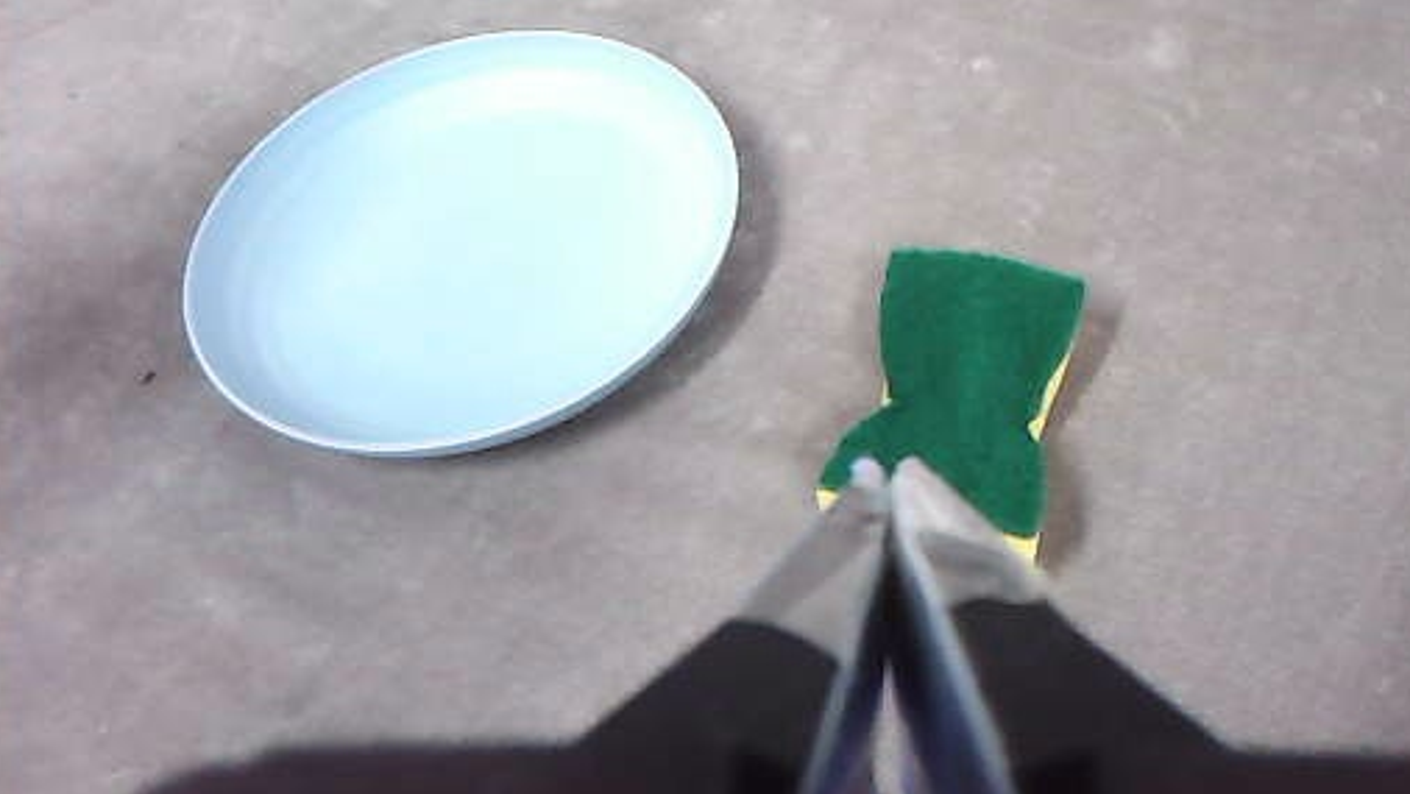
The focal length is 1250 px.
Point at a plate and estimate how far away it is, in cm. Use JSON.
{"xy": [466, 235], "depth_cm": 48.4}
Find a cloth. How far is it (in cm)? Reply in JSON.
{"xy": [973, 388], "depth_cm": 38.9}
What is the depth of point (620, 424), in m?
0.432
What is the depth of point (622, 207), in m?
0.488
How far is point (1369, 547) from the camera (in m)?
0.382
